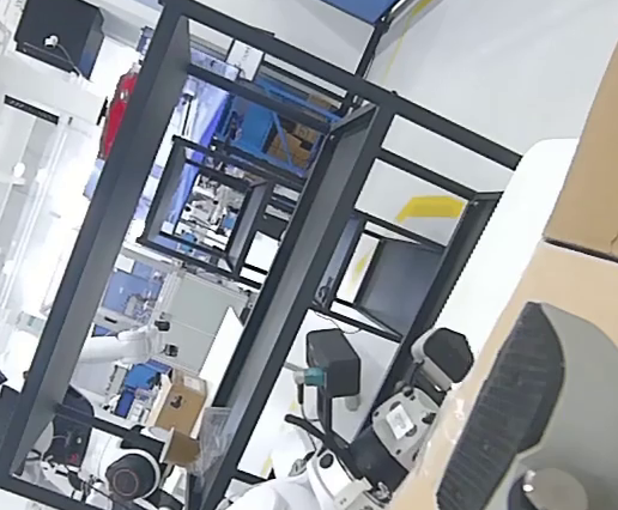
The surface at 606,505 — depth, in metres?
0.075 m from the camera.

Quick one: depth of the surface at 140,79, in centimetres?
Around 76.7 cm.

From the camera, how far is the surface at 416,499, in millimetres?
336 mm or so.

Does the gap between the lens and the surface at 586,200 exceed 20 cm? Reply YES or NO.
YES.

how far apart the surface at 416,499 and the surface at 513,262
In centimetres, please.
I'd say 37.7 cm.

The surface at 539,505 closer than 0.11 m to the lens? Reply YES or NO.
YES.

